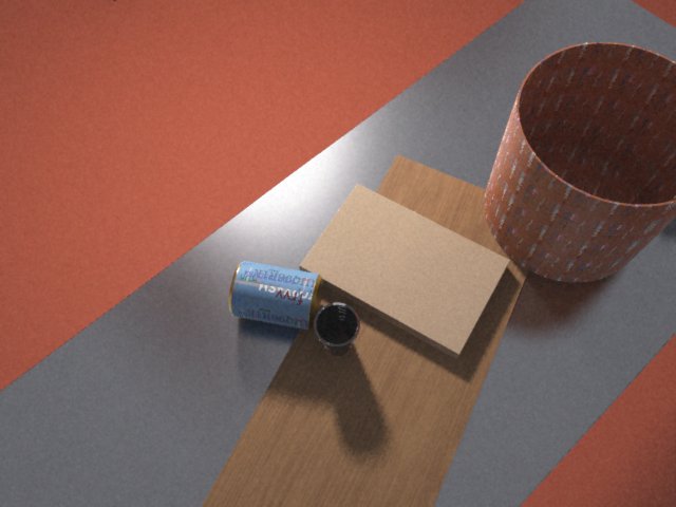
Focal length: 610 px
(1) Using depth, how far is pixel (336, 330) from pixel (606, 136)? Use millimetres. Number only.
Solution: 487
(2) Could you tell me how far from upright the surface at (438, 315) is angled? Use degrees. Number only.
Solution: 90
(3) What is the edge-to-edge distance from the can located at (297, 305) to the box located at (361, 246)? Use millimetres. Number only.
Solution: 8
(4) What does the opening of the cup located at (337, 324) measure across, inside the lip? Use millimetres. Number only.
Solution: 51
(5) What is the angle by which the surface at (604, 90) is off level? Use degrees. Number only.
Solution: 89
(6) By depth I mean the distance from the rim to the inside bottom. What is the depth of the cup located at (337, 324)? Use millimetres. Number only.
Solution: 68
